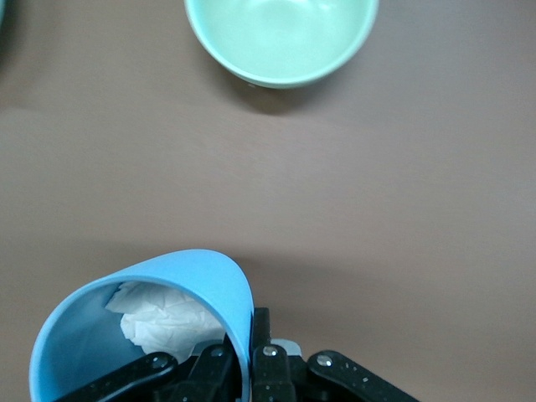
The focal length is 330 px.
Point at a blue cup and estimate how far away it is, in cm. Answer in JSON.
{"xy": [80, 345], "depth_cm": 15.0}
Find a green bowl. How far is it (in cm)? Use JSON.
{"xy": [276, 43], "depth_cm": 26.8}
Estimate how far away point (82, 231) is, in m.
0.274
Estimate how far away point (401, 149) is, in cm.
28.5
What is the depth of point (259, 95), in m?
0.279
